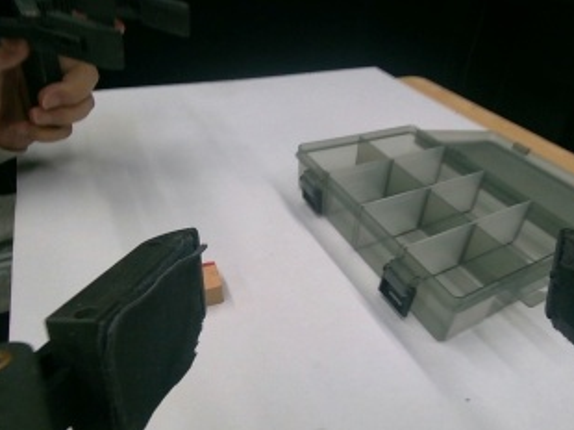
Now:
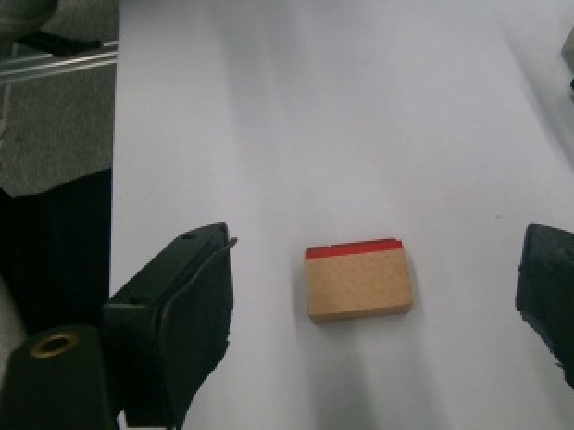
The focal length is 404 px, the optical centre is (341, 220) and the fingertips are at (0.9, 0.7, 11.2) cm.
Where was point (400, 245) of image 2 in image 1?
[215, 261]
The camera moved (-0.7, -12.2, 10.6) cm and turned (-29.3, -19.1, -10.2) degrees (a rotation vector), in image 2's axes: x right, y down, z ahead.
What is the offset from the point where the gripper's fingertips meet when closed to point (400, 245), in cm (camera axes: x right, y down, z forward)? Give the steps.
Same point in image 1: (215, 261)
Lens distortion: small
With the camera's turn undone = (215, 261) rotated by (29.3, 19.1, 10.2) degrees = (365, 34)
Disparity in y = 34 - 245 = -211 px
Pixels from centre = 34 - 220 = -186 px
Depth = (focal length × move down - pixels from centre × move ahead) / disparity = (404 × (-12.2) - (-186) × 10.6) / (-211) = (-4928.8 - (-1971.6)) / (-211) = -2957.2 / (-211) = 14.0 cm
Right of the camera = (x - centre x) × depth / focal length = (400 - 341) × 14.0 / 404 = 2.0 cm
Down from the camera = (y - centre y) × depth / focal length = (245 - 220) × 14.0 / 404 = 0.9 cm
Offset = (right, down, depth) - fingertips = (2.0, 0.9, 14.0) - (0.9, 0.7, 11.2) = (1.1, 0.2, 2.8) cm
Between the fingers? no
